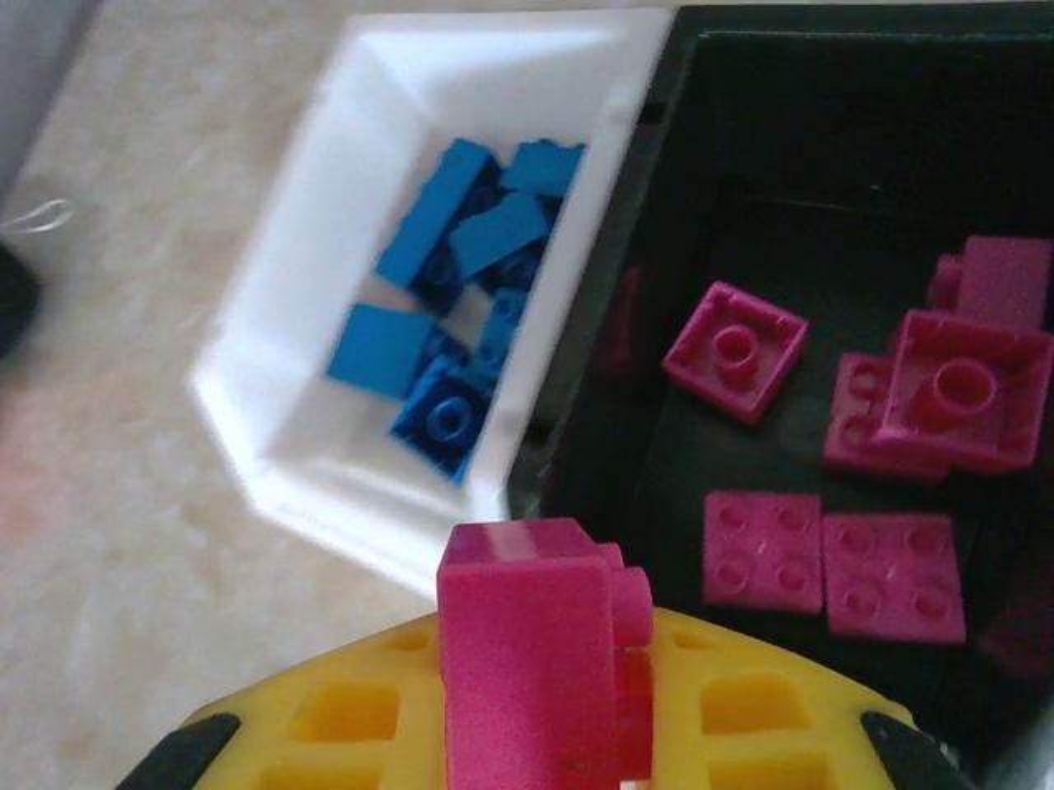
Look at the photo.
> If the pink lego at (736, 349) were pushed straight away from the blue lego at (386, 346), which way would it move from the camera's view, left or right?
right
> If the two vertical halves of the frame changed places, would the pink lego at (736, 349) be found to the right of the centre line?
no
